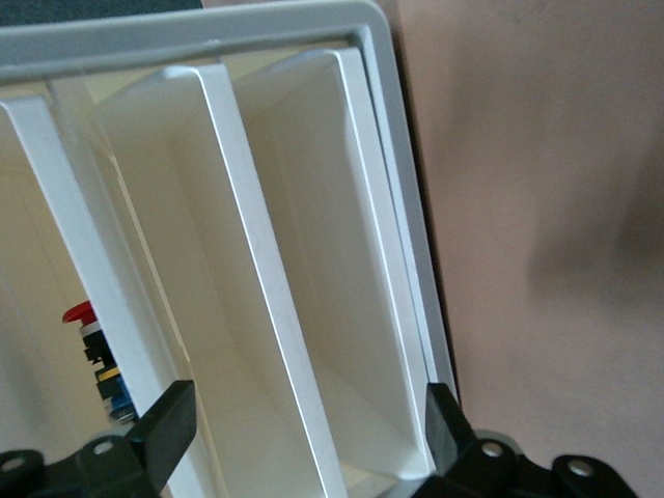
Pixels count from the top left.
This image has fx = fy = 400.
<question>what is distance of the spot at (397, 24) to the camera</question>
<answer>193 millimeters.</answer>
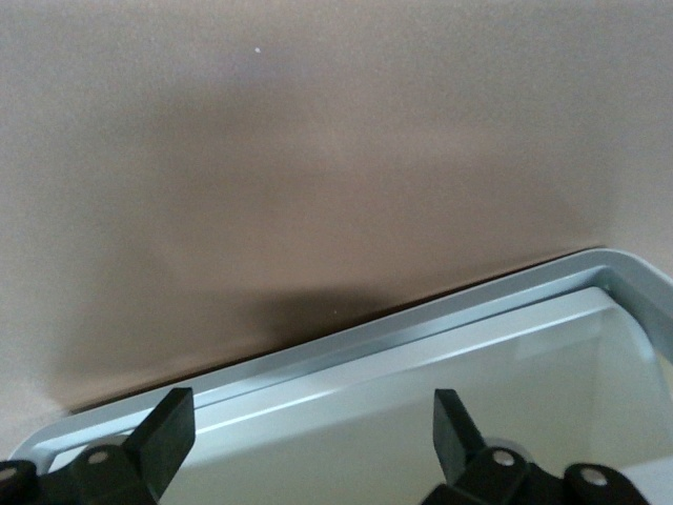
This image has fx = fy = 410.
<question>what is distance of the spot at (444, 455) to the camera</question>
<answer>135 millimeters.</answer>
